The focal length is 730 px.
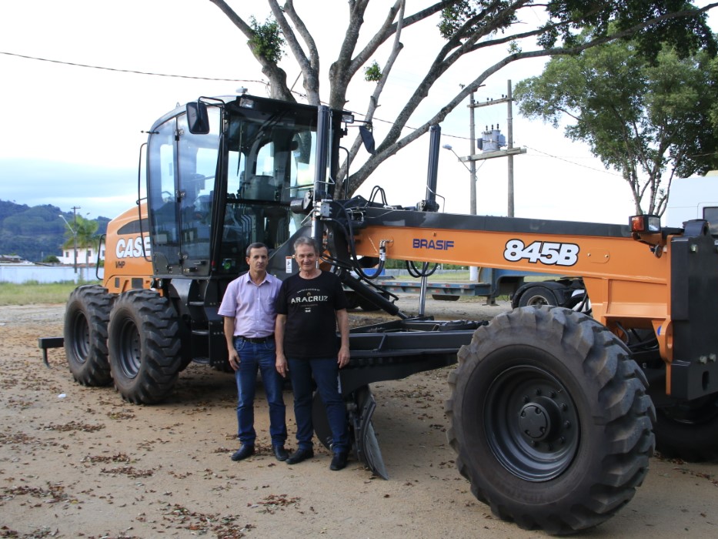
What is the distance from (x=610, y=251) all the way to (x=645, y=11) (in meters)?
10.1

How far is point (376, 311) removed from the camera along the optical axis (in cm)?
858

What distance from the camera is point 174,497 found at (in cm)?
501

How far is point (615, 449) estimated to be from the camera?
3.97 meters

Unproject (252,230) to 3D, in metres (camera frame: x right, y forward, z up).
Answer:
(-1.16, 7.95, 0.42)

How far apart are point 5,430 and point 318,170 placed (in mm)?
3824

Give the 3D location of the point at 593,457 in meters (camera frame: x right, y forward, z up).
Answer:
(1.31, 4.04, -1.05)

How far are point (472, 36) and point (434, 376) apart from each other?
24.0 feet

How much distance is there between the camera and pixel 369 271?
7.21m

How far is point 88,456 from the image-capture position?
6.01 metres

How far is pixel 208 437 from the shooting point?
6.65 m

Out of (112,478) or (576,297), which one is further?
(576,297)

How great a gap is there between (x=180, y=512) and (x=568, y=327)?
269 centimetres

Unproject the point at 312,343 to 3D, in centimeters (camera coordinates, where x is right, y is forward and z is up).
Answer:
(-36, 558, -56)

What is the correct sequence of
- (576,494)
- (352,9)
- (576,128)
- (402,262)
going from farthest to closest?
(576,128), (352,9), (402,262), (576,494)

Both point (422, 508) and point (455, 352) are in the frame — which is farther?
point (455, 352)

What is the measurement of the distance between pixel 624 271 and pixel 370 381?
2.17m

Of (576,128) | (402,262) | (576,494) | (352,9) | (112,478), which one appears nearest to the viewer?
(576,494)

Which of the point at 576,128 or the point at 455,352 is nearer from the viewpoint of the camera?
the point at 455,352

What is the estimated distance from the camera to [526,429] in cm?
449

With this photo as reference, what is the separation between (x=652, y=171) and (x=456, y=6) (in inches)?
576

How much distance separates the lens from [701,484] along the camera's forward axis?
5.12m

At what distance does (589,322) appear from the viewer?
14.0 ft
